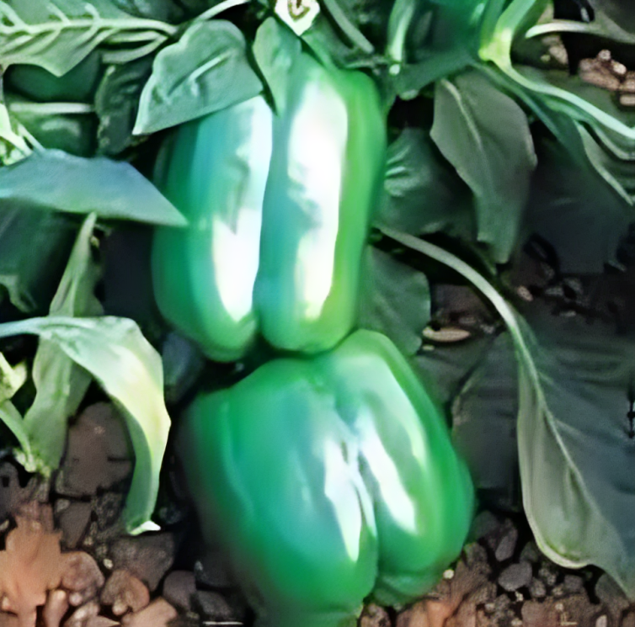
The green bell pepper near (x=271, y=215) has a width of 6.9 cm.
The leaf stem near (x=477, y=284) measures 0.4 cm across.
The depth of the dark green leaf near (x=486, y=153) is 35.7 cm.
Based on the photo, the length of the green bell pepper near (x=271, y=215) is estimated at 10.1 cm.
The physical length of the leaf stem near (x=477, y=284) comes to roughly 7.5 cm.
